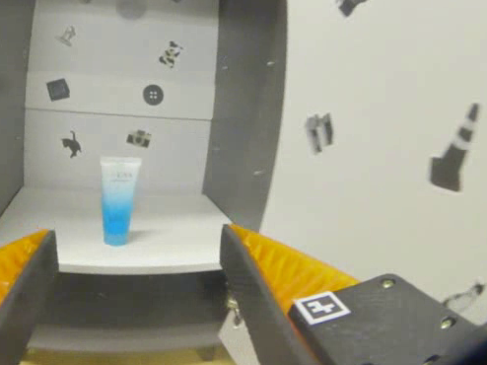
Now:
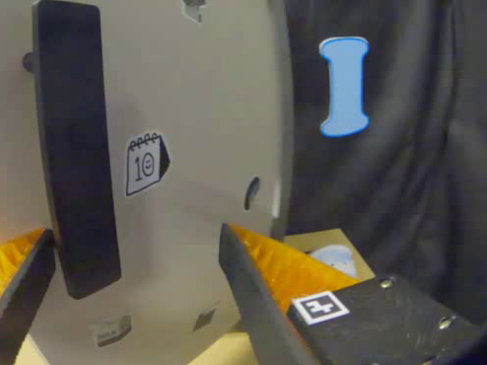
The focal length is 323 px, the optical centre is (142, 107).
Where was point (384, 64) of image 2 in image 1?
hidden
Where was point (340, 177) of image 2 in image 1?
hidden
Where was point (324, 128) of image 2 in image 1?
hidden
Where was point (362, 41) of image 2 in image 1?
hidden
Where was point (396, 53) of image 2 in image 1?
hidden
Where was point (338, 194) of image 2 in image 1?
hidden
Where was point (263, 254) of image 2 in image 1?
on the gripper
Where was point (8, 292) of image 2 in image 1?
on the gripper
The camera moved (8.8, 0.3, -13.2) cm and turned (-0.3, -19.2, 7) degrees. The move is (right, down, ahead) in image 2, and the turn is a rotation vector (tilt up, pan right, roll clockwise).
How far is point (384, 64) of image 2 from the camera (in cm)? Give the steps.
In image 1: hidden, so can't triangulate
Estimated depth ~ 74.8 cm
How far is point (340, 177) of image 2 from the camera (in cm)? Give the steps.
In image 1: hidden, so can't triangulate
Estimated depth ~ 83.1 cm
